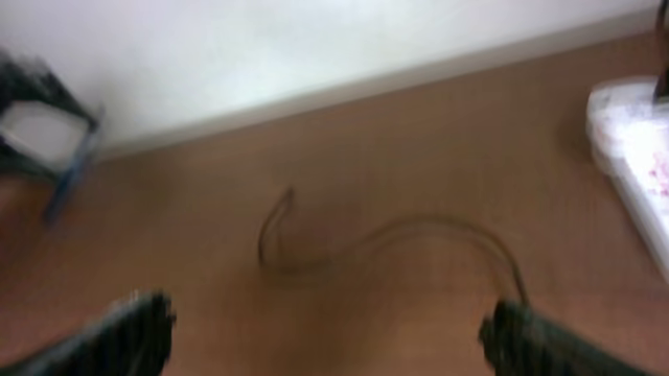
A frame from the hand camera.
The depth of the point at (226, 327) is 37 centimetres.
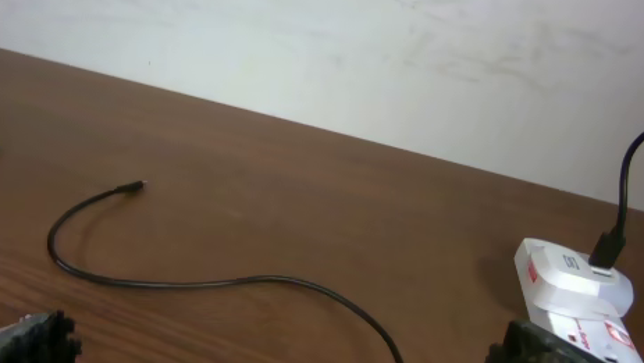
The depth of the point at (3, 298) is 28 centimetres.
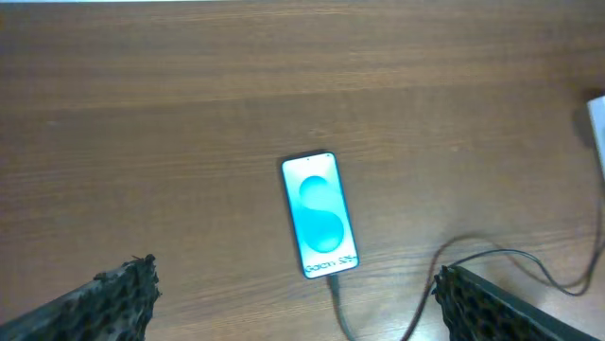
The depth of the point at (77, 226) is 37 centimetres.
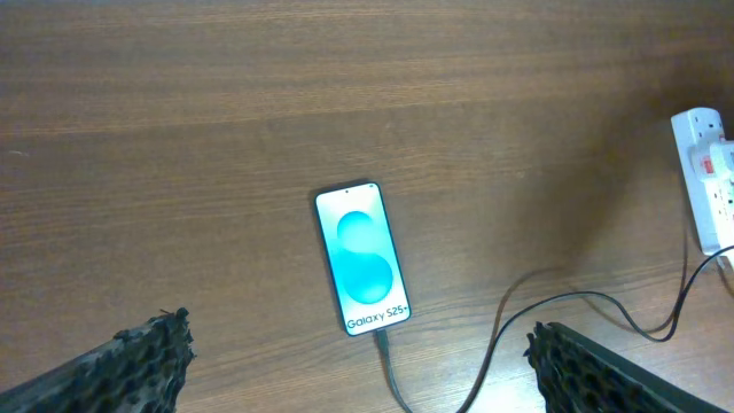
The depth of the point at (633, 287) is 49 centimetres.
